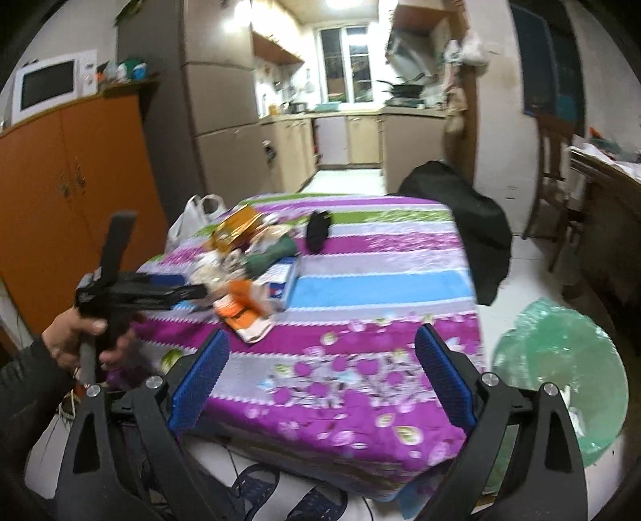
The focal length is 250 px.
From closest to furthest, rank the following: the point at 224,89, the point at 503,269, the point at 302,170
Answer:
the point at 224,89, the point at 503,269, the point at 302,170

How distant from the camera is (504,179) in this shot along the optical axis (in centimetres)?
121.3

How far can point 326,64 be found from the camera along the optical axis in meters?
2.686

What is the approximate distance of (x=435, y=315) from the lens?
0.896 ft

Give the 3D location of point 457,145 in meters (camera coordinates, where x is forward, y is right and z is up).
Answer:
(1.335, 0.906, 0.803)

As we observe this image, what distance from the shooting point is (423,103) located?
169.9 centimetres

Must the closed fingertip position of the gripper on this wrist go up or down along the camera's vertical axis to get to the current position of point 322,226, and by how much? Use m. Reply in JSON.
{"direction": "up", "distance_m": 0.103}

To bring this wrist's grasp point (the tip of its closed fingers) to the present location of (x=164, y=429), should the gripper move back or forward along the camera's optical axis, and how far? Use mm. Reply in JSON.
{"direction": "back", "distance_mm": 81}

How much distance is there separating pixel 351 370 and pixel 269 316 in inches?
4.79

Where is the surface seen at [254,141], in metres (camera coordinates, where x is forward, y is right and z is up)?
(1.215, -0.385, 0.692)

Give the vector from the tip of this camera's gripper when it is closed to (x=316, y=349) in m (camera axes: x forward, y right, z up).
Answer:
(0.128, -0.008, -0.055)

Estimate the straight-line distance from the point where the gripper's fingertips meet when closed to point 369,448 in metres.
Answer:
0.129

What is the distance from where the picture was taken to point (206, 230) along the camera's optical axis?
56.4cm

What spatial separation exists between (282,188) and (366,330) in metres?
1.815

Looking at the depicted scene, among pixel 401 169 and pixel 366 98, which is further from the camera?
pixel 366 98

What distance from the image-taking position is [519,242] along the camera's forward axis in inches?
51.16

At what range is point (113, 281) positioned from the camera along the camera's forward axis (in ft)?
0.619

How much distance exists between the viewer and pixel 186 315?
314 millimetres

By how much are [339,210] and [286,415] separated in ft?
1.502

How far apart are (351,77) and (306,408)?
3.843 metres

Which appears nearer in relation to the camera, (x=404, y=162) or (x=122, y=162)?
(x=122, y=162)

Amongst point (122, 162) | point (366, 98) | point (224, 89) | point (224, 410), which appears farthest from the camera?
point (366, 98)

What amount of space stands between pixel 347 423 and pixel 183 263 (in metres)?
0.420

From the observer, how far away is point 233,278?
32.3 centimetres

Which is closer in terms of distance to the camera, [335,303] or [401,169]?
[335,303]

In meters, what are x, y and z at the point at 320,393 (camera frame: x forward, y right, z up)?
(0.212, -0.002, -0.123)

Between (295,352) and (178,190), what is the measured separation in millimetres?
1061
